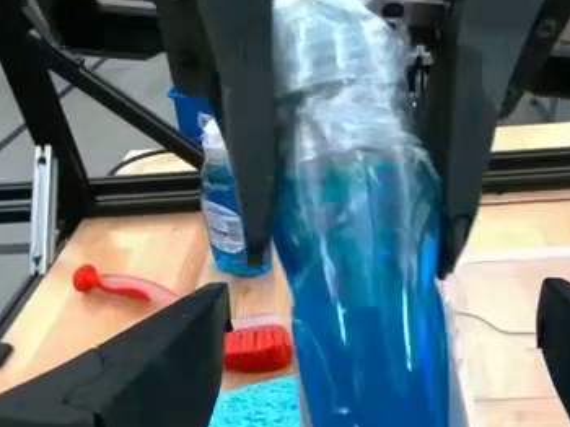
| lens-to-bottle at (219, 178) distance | 19.7 in |
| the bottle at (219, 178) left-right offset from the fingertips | left: 4.5 in |
